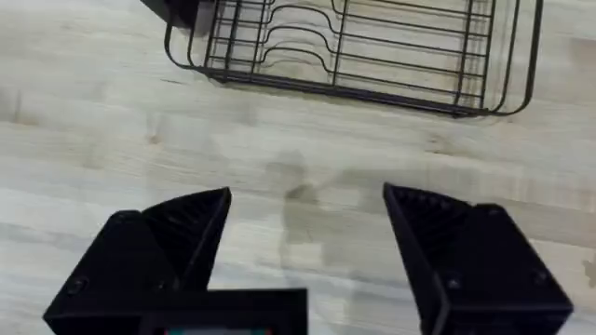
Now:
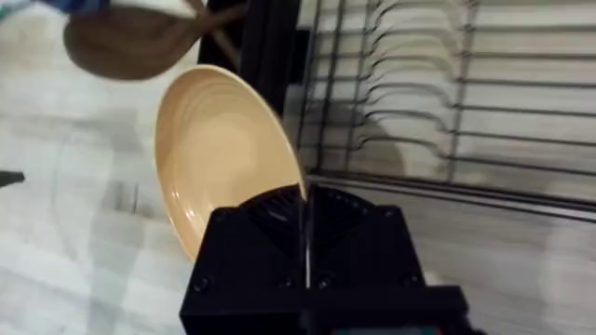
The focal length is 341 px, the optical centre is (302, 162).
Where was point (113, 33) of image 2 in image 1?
out of view
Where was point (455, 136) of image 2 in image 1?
[337, 56]
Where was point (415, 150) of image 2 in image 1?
[307, 66]
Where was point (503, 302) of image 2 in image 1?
[365, 182]
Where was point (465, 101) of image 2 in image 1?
[344, 31]
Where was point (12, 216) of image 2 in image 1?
out of view
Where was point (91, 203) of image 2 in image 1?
out of view
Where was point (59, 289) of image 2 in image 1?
out of view
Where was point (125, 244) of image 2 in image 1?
[4, 153]
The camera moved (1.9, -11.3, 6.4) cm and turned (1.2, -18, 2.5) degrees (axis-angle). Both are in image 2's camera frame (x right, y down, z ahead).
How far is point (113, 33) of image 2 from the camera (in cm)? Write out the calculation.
Same point in image 1: out of view, so can't triangulate
Depth by eye ≈ 25.3 cm
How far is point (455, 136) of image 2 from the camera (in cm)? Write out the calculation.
Same point in image 1: (337, 56)
Lens distortion: small
Without the rotation = (337, 56) rotated by (-1.2, 18, -2.5) degrees = (447, 51)
Parallax in y = 51 - 136 = -85 px
Pixels from centre = 51 - 162 = -111 px
Depth = (focal length × move down - pixels from centre × move ahead) / parallax = (341 × (-11.3) - (-111) × 6.4) / (-85) = (-3853.3 - (-710.4)) / (-85) = -3142.9 / (-85) = 37.0 cm
